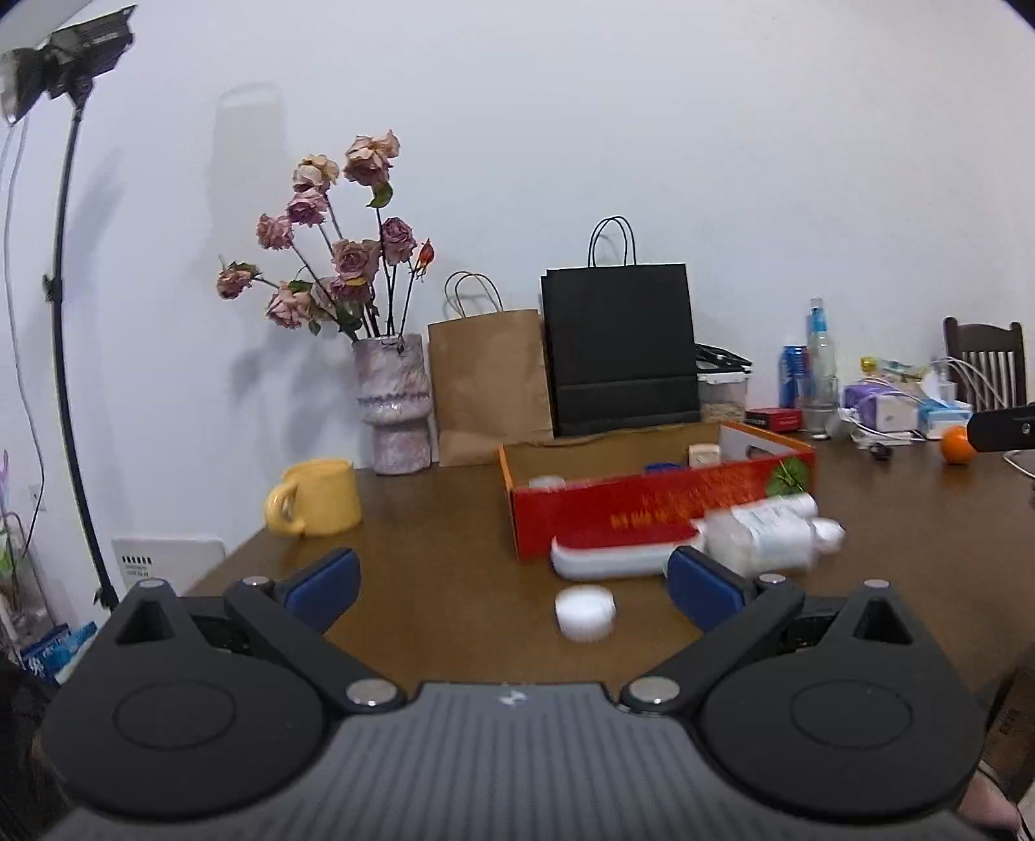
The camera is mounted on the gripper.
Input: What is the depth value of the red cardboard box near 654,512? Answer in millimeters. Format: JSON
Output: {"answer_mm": 434}
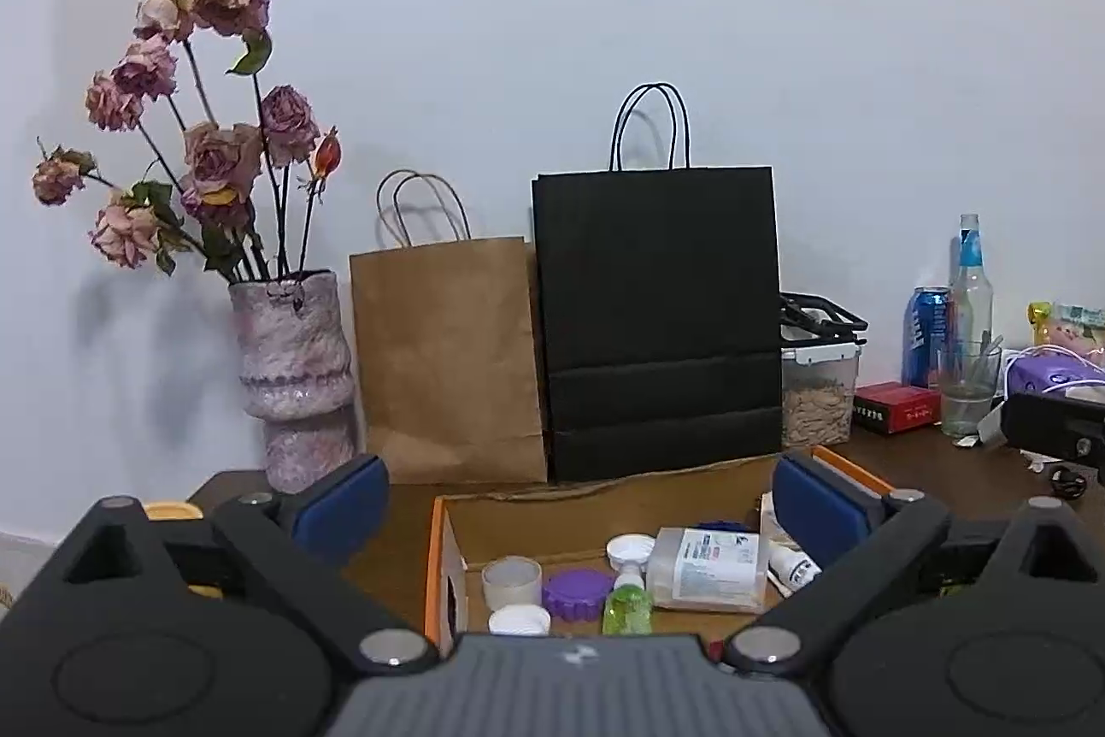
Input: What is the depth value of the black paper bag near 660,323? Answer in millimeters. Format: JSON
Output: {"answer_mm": 658}
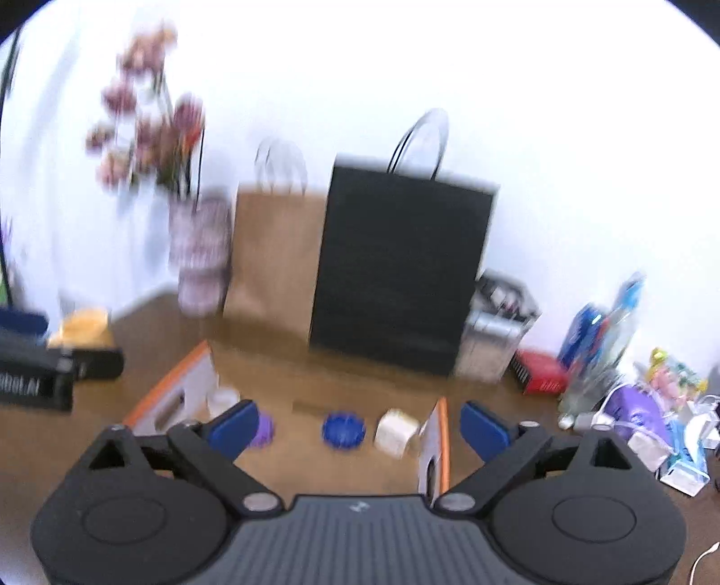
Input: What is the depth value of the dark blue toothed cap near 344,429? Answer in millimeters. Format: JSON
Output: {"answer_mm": 407}
